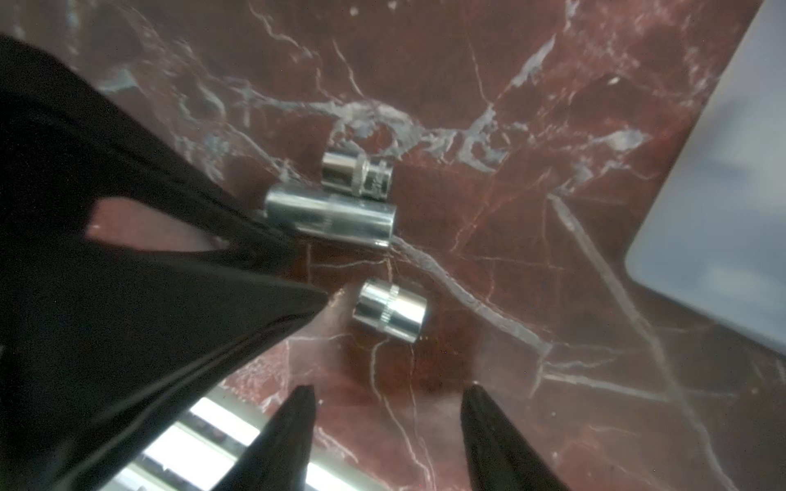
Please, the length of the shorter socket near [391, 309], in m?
0.025 m

